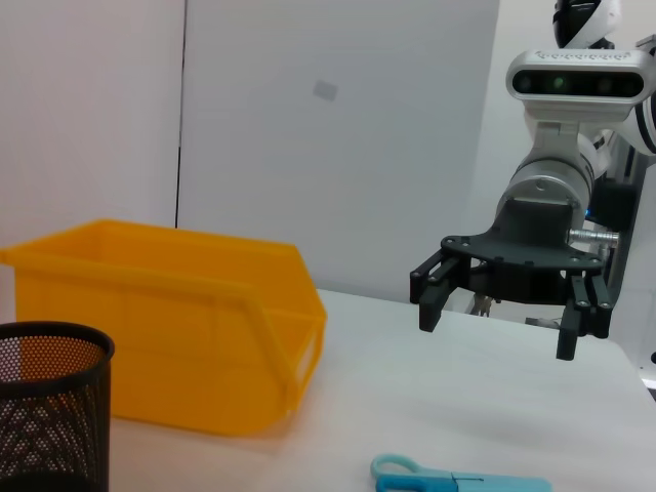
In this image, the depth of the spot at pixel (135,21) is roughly 73 cm.
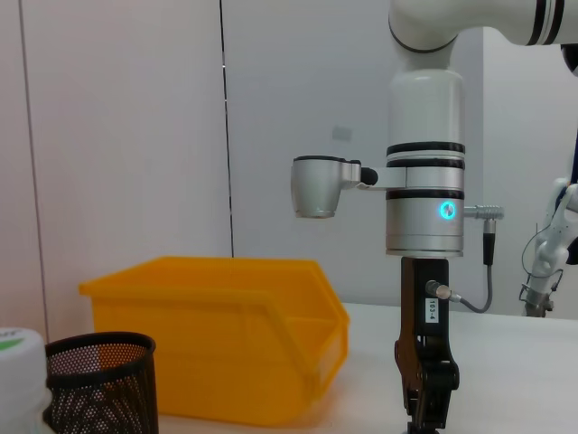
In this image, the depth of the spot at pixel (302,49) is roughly 86 cm.
